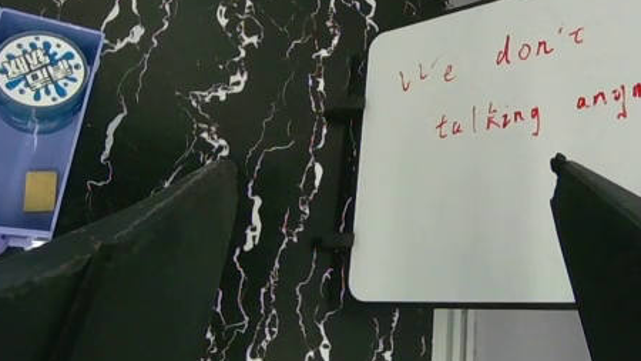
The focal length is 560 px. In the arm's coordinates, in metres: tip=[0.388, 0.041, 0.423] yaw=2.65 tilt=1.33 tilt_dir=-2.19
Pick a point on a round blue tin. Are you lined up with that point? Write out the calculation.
Round blue tin: at (40, 72)
Where the gripper would land, going straight down: (176, 298)
Error right in the image ≈ -0.132 m
Error up in the image ≈ 0.152 m
Image right, in the arm's axes = (cos(yaw), sin(yaw)) = (cos(2.65), sin(2.65)) = (-0.882, 0.472)
Image up, in the arm's axes = (-sin(yaw), cos(yaw)) = (-0.472, -0.882)
Move = error right × image right + error up × image up = -0.132 × (-0.882, 0.472) + 0.152 × (-0.472, -0.882) = (0.045, -0.196) m
Goal = tip + move = (0.388, 0.041) + (0.045, -0.196) = (0.433, -0.155) m
Distance to move = √(0.045² + (-0.196)²) = 0.201 m
Lined up (within 0.02 m)? 0.201 ≥ 0.02, so no
